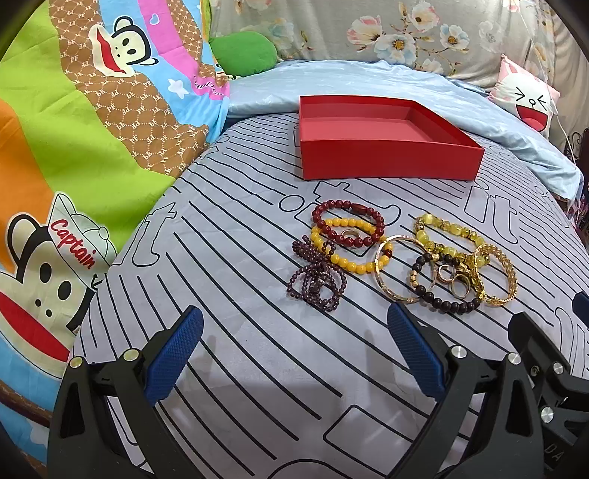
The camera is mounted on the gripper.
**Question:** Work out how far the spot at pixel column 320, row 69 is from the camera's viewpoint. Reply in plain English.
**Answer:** In this image, the depth of the spot at pixel column 320, row 69 is roughly 791 millimetres.

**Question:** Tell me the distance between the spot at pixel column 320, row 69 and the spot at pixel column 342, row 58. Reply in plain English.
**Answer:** A straight line from the spot at pixel column 320, row 69 to the spot at pixel column 342, row 58 would be 240 millimetres long.

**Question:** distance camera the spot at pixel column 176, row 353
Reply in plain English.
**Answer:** The z-distance from the camera to the spot at pixel column 176, row 353 is 81 millimetres.

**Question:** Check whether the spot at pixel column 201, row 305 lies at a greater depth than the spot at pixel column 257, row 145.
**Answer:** No.

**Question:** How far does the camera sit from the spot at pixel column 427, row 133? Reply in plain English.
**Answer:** The z-distance from the camera to the spot at pixel column 427, row 133 is 340 millimetres.

